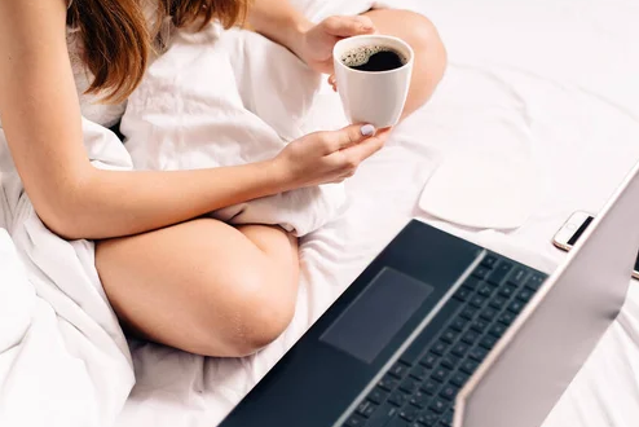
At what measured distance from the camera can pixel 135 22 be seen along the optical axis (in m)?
0.99

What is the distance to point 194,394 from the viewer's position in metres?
0.95

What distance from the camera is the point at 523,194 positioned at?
1.17 meters

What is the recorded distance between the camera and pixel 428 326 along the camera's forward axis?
93cm

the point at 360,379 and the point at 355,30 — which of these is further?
the point at 355,30

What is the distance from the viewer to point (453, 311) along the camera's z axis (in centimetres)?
95

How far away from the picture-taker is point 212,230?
101 centimetres

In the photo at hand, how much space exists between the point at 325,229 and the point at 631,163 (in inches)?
19.0

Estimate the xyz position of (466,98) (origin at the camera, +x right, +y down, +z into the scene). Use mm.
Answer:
(250, -195, 1375)

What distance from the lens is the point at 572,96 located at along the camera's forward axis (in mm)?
1362

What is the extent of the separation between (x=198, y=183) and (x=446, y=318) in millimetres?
345

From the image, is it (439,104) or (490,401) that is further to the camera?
(439,104)

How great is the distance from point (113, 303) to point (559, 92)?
824 mm

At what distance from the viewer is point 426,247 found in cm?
104

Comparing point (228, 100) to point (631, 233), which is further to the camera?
point (228, 100)

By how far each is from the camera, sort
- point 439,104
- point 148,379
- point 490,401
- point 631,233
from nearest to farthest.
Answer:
1. point 490,401
2. point 631,233
3. point 148,379
4. point 439,104

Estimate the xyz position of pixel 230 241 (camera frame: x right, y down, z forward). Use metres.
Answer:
(-0.11, 0.03, 1.00)

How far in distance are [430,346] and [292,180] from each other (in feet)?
0.91

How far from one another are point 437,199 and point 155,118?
411 mm

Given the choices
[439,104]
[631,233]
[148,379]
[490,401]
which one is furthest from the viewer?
[439,104]

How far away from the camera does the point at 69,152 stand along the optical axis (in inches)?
36.5

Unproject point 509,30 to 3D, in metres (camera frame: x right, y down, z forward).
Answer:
(0.36, -0.35, 1.52)

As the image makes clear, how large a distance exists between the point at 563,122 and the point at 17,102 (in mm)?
837
